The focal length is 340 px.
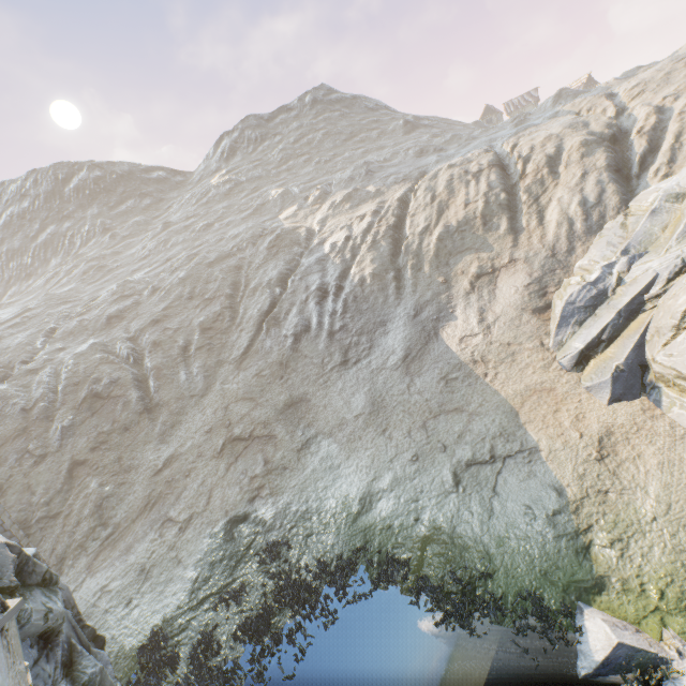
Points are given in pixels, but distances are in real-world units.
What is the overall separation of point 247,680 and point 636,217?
25.8 meters

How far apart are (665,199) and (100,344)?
4082 centimetres

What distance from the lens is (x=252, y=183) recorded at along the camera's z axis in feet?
233

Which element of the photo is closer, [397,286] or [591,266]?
[591,266]

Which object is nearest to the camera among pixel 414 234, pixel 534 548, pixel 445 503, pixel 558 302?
pixel 534 548

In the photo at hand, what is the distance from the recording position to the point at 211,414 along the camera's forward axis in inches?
875

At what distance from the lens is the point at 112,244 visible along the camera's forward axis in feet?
227

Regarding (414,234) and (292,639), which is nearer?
(292,639)

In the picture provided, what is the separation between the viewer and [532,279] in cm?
2014

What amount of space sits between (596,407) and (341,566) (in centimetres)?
1104

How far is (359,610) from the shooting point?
1052cm

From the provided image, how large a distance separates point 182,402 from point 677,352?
26339 millimetres

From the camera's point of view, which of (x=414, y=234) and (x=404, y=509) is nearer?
(x=404, y=509)

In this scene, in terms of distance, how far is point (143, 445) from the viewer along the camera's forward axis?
21.9 metres

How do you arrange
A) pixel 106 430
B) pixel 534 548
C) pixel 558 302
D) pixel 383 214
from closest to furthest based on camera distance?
pixel 534 548 < pixel 558 302 < pixel 106 430 < pixel 383 214

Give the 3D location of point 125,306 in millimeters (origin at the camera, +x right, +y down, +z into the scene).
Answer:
(-24067, -4100, 38031)

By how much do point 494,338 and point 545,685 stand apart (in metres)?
14.0

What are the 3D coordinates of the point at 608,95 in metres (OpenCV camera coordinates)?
(26.06, -24.27, 33.69)

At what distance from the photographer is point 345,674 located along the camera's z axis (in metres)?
9.17

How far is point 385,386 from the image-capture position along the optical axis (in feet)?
63.9

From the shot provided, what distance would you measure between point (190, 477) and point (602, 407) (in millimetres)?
19496

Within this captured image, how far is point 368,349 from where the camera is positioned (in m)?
22.6

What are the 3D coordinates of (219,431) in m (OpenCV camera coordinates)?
(-7.46, 5.33, 20.67)
